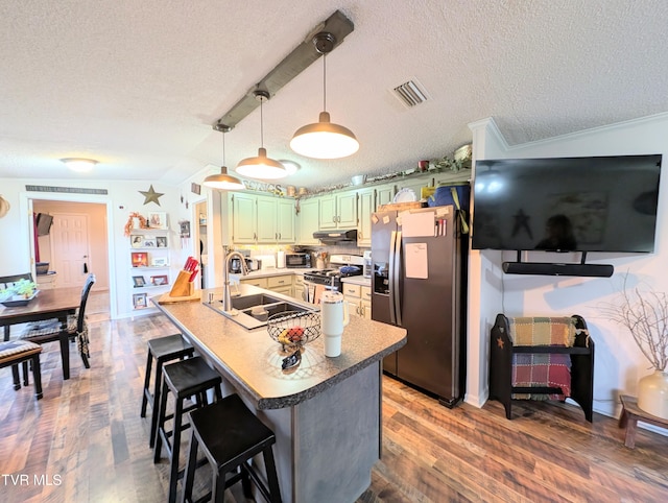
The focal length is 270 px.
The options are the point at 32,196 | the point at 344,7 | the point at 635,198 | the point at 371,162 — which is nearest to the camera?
the point at 344,7

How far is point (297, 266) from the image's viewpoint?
482 centimetres

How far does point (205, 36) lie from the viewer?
1.40 metres

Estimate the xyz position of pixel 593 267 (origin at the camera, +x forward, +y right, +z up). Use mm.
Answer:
(1979, 1905, -119)

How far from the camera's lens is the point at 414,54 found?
4.95 ft

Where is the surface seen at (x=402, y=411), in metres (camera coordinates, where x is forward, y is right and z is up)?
(2.24, 0.57, -1.33)

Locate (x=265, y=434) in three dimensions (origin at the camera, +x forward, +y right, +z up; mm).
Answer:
(1170, -297, -795)

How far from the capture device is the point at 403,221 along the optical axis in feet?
8.23

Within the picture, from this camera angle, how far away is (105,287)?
23.8ft

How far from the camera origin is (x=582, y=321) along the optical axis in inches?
86.8

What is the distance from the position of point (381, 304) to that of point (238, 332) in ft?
5.26

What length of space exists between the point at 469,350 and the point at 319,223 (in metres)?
2.79

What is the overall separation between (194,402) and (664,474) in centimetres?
332

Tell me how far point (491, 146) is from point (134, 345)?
15.4ft

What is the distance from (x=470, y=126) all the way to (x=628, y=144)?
1.18m

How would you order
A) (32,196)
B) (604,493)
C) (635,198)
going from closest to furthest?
(604,493)
(635,198)
(32,196)

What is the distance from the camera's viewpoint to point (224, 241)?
13.0ft

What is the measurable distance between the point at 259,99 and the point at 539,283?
2.85 metres

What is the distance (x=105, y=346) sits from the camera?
3566mm

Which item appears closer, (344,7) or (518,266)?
(344,7)

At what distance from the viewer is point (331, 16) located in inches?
51.1

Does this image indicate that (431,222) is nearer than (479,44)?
No
